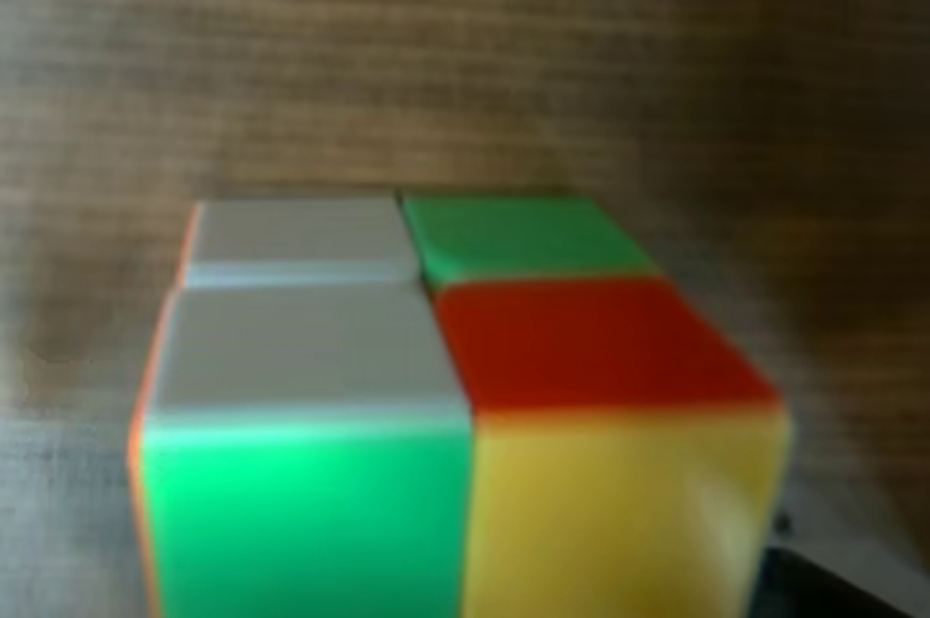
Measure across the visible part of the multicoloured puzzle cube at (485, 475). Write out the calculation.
True size: about 4.7 cm
Opposite edges: (132, 475), (779, 475)
Size in the image = 779 - 132 = 647 px
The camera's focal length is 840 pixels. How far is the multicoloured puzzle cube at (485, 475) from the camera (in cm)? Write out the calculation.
Depth = focal length * true size / size in the image = 840 * 4.7 / 647 = 6.1 cm
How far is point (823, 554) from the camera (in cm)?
13.6
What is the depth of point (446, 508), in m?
0.061
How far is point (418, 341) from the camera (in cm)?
6.9
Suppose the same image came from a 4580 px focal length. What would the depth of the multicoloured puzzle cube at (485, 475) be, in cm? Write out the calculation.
Depth = focal length * true size / size in the image = 4580 * 4.7 / 647 = 33.3 cm
